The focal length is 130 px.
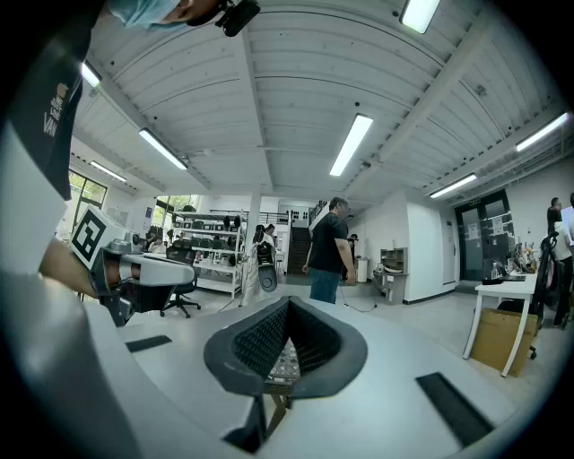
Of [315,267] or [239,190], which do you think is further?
[239,190]

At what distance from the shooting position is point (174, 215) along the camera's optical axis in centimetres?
285.8

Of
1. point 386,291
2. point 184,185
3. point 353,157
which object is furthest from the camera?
point 184,185

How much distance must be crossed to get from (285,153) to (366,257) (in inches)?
148.55

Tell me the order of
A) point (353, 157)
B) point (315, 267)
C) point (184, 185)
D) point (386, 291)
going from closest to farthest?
point (315, 267), point (353, 157), point (386, 291), point (184, 185)

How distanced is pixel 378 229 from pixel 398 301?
83.30 inches

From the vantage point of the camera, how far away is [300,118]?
1.601 m

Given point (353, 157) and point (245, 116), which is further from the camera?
point (353, 157)

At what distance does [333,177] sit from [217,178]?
118.51 inches

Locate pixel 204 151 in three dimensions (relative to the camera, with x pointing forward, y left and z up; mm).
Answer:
(1900, 1436, 1344)

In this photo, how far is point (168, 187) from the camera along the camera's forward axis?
11.655 feet

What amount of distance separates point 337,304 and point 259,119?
3.593 m

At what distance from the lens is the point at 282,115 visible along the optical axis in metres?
1.555

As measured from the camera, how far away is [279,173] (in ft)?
9.957

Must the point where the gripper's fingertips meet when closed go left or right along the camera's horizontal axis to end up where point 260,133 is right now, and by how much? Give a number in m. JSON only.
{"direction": "left", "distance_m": 0.406}

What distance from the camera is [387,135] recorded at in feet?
5.227

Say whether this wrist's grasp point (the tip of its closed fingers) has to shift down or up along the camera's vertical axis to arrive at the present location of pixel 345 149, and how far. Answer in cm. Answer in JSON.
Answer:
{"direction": "up", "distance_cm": 115.7}

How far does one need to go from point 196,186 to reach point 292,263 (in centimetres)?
460.9

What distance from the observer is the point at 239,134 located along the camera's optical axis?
184.9 centimetres

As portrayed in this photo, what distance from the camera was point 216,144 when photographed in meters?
2.054

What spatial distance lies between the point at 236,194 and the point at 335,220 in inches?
124.09

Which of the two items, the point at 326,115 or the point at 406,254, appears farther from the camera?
the point at 406,254

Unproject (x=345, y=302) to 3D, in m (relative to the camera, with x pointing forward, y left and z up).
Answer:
(2.714, -1.281, -1.631)

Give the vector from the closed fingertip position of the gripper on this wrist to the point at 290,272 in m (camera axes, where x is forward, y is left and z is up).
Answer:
(5.032, -0.051, -1.611)

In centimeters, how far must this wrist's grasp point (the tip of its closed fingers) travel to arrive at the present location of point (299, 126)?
230.7

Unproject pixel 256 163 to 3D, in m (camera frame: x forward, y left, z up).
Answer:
(2.661, 0.681, 1.424)

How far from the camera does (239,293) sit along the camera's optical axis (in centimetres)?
294.1
